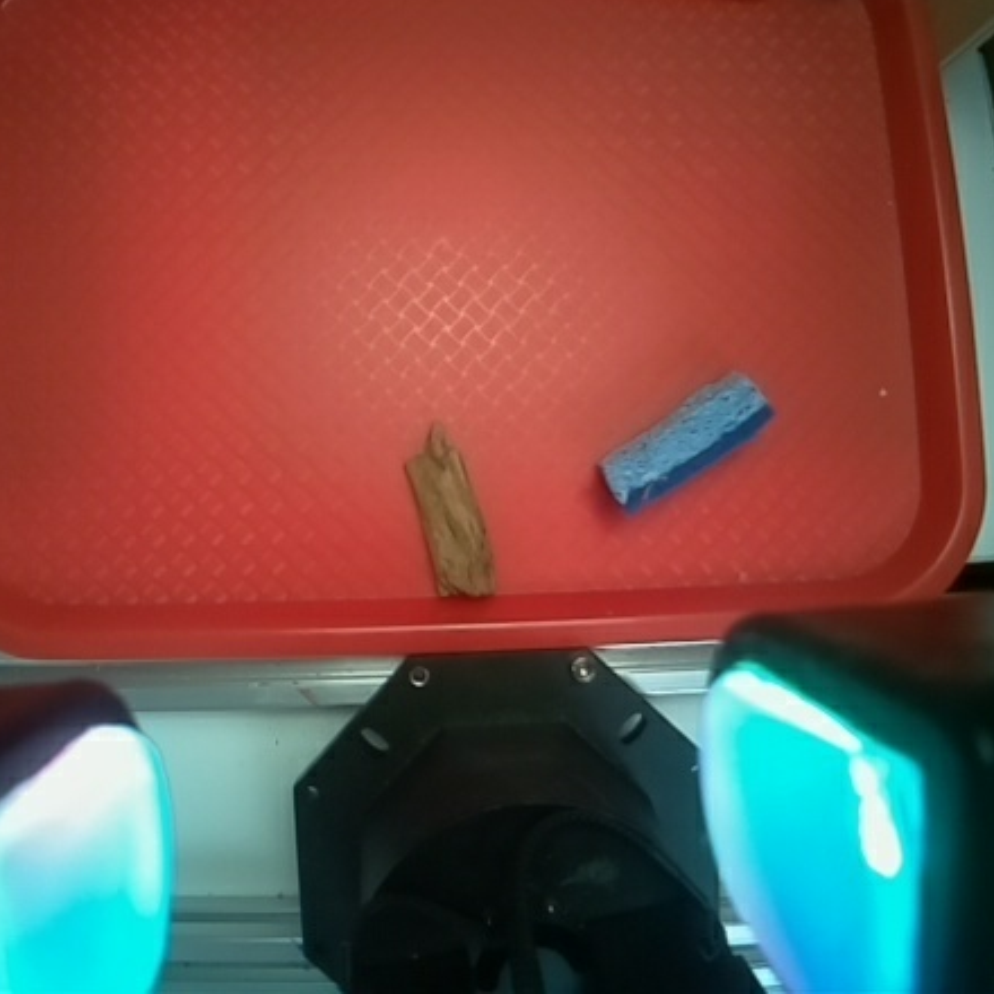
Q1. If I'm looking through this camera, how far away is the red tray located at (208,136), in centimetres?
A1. 29.3 cm

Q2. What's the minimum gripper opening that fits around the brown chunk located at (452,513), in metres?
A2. 0.024 m

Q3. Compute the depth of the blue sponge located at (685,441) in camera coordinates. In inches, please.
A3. 10.7 in

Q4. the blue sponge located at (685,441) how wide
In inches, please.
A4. 0.9 in

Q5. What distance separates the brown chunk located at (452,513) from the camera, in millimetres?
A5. 280 mm

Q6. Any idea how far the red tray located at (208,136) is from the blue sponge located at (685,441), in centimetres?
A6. 22.1 cm

